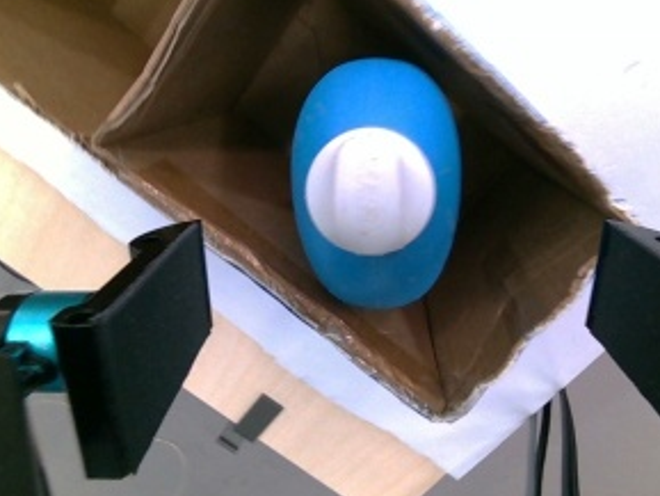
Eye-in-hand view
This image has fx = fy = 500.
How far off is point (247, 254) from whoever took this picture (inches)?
Somewhere near 6.7 inches.

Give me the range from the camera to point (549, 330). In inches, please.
It's about 13.3 inches away.

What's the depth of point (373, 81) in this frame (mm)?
It's about 141 millimetres away.

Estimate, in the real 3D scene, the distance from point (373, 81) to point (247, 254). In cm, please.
Around 7.0 centimetres.

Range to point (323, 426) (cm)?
The camera is 39.8 centimetres from point (323, 426).

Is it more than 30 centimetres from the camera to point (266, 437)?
yes

